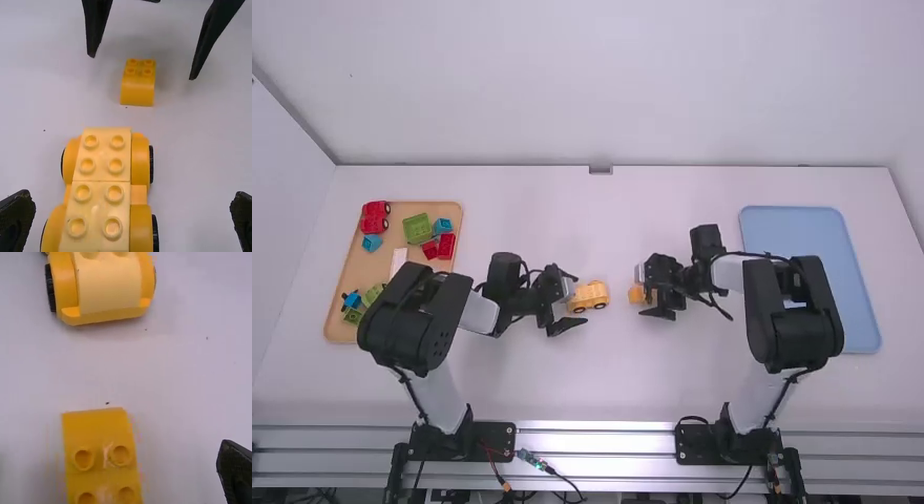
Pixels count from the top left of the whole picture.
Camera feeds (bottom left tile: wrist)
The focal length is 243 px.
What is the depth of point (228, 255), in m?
0.185
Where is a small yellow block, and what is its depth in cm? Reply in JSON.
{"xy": [101, 432], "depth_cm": 10.4}
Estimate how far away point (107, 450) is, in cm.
10.1
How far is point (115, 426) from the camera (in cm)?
10.6
